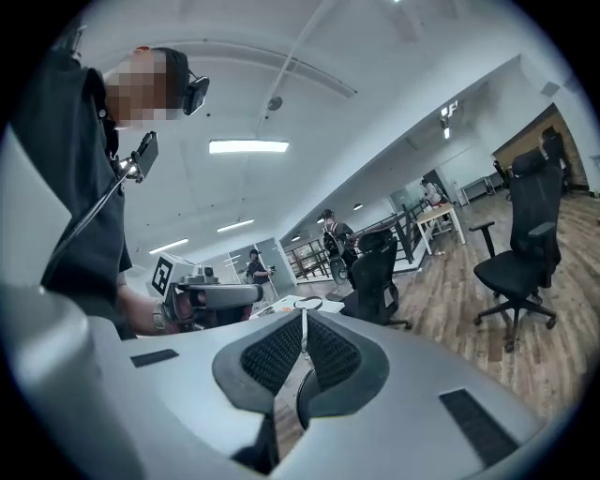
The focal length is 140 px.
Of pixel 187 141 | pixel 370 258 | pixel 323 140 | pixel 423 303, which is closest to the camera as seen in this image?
pixel 370 258

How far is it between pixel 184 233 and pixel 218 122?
391.8 cm

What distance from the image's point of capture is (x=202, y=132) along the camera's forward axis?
176.8cm

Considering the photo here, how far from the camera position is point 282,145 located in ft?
6.597

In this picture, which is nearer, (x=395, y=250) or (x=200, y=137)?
(x=395, y=250)

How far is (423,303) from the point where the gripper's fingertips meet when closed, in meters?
1.923

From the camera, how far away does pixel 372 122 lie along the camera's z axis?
1920 millimetres

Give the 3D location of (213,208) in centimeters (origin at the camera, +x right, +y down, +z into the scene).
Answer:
(-282.3, -100.5, 399.6)

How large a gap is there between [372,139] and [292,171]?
2427mm

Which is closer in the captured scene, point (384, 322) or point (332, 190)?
point (384, 322)

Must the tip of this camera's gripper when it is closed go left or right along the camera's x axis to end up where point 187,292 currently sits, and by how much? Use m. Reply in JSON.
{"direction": "left", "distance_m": 0.170}

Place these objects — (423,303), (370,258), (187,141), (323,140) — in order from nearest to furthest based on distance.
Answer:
1. (370,258)
2. (423,303)
3. (187,141)
4. (323,140)

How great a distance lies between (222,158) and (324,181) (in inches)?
93.36

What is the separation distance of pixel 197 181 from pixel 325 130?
3176mm

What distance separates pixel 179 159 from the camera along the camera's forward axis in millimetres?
1971

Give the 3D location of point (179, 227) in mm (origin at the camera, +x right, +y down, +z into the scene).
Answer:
(-4069, -430, 3814)

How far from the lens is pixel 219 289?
0.595 feet

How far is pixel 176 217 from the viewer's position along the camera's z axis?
3.372 meters

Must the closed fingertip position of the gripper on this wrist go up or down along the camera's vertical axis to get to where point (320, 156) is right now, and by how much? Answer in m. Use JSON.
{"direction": "up", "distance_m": 2.098}

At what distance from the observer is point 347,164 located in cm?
263.7

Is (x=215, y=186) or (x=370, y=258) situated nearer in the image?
(x=370, y=258)

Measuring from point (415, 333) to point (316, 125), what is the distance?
3.867 meters

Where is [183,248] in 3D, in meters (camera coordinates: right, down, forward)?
(-4.090, 0.295, 4.016)

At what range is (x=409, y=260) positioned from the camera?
2.249 meters

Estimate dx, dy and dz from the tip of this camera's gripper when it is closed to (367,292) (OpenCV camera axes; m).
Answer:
(0.507, 0.350, 0.886)

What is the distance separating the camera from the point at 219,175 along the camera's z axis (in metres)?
2.948

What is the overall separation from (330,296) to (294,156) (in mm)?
3488
